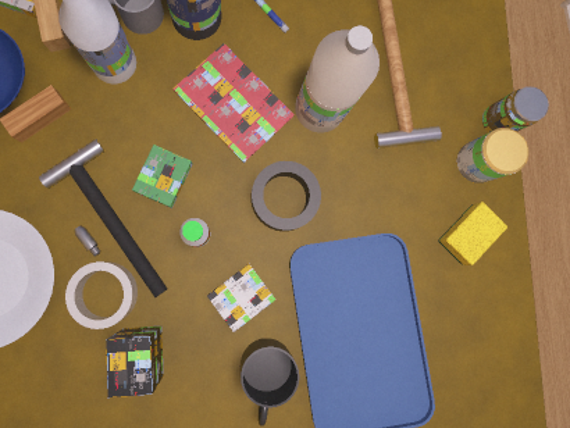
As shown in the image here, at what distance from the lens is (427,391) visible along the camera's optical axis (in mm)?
936

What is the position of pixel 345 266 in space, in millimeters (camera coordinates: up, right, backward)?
(-87, 102, -940)

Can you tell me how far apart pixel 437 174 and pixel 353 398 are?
40.3 cm

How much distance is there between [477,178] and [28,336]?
2.569ft

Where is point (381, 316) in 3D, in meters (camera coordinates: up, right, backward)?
(-0.170, 0.161, -0.939)

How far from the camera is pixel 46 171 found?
2.917 ft

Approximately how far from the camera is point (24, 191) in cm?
90.4

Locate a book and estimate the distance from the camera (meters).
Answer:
(234, 102), 0.938 meters

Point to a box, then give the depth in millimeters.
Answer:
(241, 298), 896 millimeters

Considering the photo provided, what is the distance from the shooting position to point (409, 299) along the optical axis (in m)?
0.946

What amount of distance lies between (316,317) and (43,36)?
0.646 m

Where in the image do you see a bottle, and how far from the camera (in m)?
(195,232), 0.817 m

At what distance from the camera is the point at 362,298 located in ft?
3.080

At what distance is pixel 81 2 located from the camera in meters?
0.686

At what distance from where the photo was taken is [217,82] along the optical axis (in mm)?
938

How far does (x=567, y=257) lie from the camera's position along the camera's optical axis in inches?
64.89
